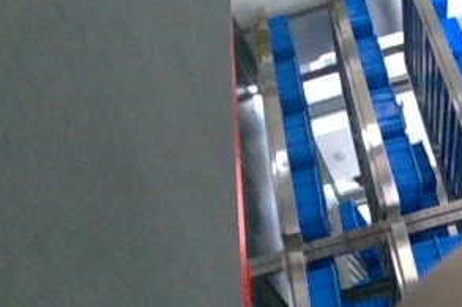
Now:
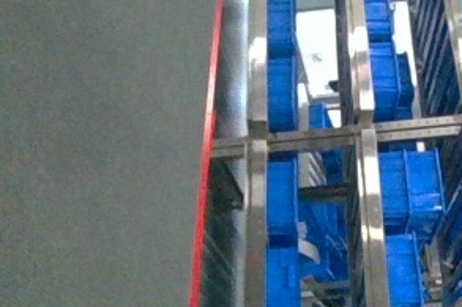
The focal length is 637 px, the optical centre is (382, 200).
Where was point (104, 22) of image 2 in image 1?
[146, 226]
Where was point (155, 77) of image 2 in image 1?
[192, 253]
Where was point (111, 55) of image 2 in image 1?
[154, 251]
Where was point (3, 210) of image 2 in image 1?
out of view
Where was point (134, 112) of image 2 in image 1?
[179, 291]
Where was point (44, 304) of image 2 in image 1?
out of view
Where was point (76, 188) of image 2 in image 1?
out of view
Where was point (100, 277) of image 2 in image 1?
out of view
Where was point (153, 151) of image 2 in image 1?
out of view
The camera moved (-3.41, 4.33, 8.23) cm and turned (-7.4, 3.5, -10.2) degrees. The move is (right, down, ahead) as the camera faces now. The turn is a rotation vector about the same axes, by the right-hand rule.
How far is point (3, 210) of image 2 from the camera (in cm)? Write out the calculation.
In image 1: out of view, so can't triangulate
Depth: about 33.0 cm
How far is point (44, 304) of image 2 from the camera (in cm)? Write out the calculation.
In image 1: out of view, so can't triangulate
Depth: about 36.2 cm
